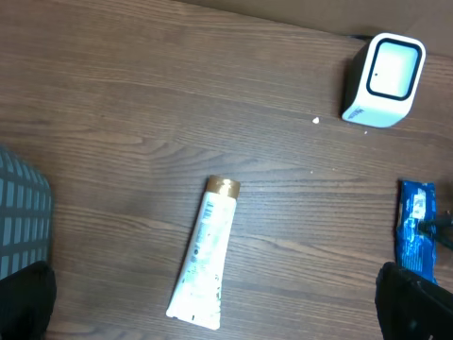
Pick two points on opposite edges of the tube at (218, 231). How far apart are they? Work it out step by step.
Physical size ≈ 20.9 cm
Edges: (191, 322), (233, 182)
Size in the image = √((233 - 191)² + (322 - 182)²) = 146 px
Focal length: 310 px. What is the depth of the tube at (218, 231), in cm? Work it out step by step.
Distance = focal length × physical size / size in the image = 310 × 20.9 / 146 = 44.4 cm
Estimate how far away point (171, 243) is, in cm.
46.5
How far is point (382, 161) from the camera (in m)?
0.515
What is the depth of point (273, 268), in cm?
47.1
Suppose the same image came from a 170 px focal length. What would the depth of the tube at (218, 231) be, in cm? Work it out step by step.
Distance = focal length × physical size / size in the image = 170 × 20.9 / 146 = 24.3 cm
